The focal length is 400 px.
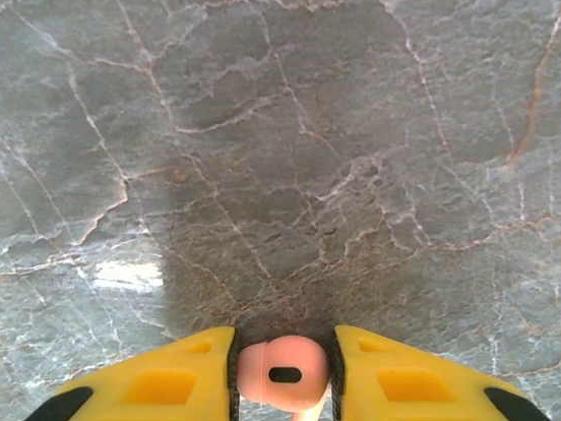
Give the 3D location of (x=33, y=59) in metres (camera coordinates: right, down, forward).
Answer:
(-0.044, -0.027, 0.070)

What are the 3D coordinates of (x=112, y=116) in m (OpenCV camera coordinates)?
(-0.031, -0.018, 0.074)

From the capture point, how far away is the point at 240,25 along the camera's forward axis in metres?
0.067

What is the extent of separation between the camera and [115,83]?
0.234 ft

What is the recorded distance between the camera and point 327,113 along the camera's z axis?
73 mm

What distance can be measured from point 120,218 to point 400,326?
0.067 m

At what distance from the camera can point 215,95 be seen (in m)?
0.072

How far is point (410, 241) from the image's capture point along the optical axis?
83 mm

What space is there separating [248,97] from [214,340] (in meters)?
0.049

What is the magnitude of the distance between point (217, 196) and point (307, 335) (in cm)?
3.9

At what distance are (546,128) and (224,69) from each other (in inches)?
2.42

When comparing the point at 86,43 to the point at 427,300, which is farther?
the point at 427,300

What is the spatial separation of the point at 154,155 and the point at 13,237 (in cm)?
3.7

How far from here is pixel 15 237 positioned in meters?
0.084

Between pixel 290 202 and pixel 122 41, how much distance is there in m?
0.043

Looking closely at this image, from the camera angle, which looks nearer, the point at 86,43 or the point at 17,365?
the point at 86,43

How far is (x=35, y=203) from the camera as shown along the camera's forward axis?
0.266ft

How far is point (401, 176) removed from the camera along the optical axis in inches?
3.06

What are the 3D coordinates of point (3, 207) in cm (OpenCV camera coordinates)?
(-5.7, -0.1, 8.2)

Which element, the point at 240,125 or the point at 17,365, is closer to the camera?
the point at 240,125

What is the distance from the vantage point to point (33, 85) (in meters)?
0.072
